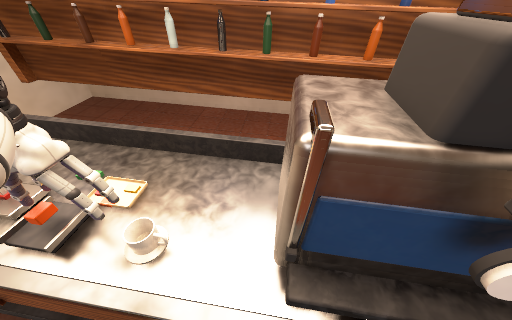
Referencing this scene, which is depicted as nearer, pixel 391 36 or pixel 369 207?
pixel 369 207

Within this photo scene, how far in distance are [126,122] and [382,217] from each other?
3895mm

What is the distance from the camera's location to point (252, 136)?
3.140 m

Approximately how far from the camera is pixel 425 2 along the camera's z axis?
58.86 inches

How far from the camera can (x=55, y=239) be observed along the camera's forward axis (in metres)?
0.590

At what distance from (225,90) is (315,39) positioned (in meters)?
1.002

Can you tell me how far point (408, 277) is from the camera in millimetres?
521

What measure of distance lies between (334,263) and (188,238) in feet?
1.474

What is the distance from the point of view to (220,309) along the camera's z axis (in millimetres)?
495

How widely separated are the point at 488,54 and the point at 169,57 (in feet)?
7.506

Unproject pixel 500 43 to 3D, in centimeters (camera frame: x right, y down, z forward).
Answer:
(28.2, -13.5, 23.4)

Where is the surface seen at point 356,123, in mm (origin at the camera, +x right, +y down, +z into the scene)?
(174, -63, 350)

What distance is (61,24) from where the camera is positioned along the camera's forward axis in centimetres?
196.7

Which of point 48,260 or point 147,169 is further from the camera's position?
point 147,169

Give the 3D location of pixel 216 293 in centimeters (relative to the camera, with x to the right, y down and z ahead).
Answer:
(-10.7, 36.1, 54.7)

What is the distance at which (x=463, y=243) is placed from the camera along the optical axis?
1.291 feet

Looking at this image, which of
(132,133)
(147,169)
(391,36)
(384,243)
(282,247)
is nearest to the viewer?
(384,243)

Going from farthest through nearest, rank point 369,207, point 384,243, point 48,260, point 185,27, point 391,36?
1. point 185,27
2. point 391,36
3. point 48,260
4. point 384,243
5. point 369,207

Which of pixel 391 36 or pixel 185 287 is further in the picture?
pixel 391 36

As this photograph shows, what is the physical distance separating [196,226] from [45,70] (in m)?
2.992

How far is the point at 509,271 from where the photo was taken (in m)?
0.271

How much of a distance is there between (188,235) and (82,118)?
3984mm

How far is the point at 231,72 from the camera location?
79.45 inches
